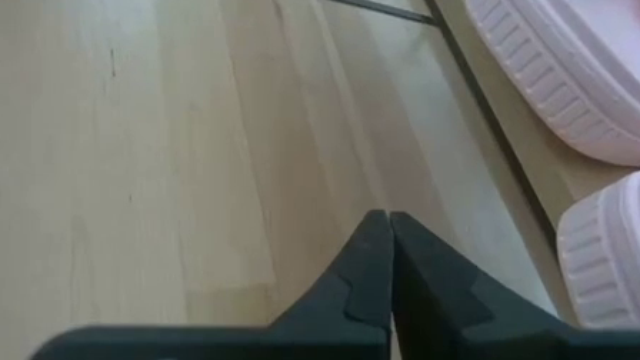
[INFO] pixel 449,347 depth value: 6.4 cm
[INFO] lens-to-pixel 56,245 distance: 21.0 cm
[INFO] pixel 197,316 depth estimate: 22.1 cm
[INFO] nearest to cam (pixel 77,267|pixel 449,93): pixel 77,267
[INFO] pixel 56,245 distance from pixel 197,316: 7.0 cm
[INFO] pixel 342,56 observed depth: 38.7 cm
